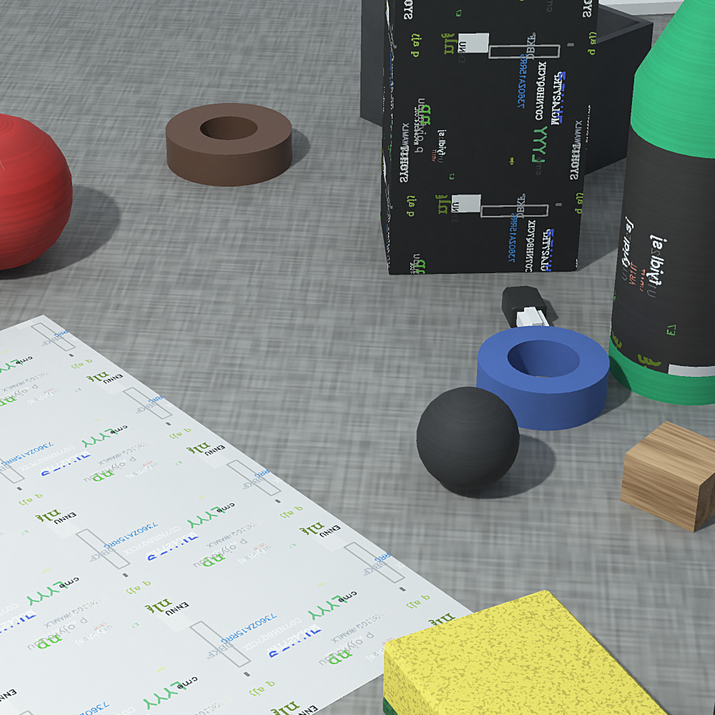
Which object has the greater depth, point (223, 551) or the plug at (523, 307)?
From the camera's viewpoint, the farther of point (223, 551) and the plug at (523, 307) is the plug at (523, 307).

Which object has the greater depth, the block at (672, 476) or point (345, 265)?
From the camera's viewpoint, the farther of the block at (672, 476) and point (345, 265) is point (345, 265).

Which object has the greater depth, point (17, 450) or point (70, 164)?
From the camera's viewpoint, the farther of point (17, 450) and point (70, 164) is point (70, 164).

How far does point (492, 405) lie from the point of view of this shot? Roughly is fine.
The photo places point (492, 405) at a depth of 29in.

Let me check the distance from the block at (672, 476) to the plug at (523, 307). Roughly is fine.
The distance from the block at (672, 476) to the plug at (523, 307) is 6in.

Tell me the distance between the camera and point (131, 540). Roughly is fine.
The depth of point (131, 540) is 29in.

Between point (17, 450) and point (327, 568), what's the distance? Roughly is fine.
The estimated distance from point (327, 568) to point (17, 450) is 6in.

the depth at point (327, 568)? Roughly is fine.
Along the camera's viewing axis, point (327, 568) is 28in out.

